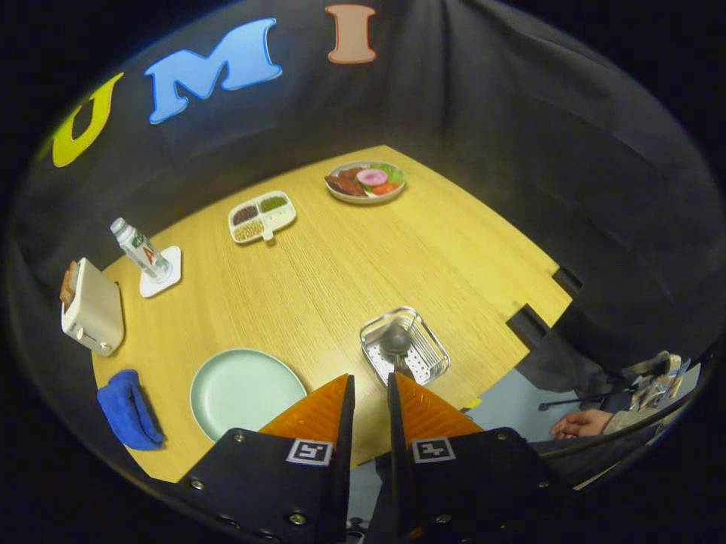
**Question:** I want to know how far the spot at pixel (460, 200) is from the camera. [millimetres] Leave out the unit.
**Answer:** 597

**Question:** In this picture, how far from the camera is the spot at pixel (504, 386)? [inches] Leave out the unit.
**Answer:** 34.7

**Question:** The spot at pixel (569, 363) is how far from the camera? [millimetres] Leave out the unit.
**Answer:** 763

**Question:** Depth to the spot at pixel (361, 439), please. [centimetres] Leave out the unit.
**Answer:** 25.0

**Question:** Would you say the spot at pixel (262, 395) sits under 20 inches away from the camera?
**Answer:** yep

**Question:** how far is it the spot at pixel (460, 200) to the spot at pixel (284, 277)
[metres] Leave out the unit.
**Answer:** 0.498

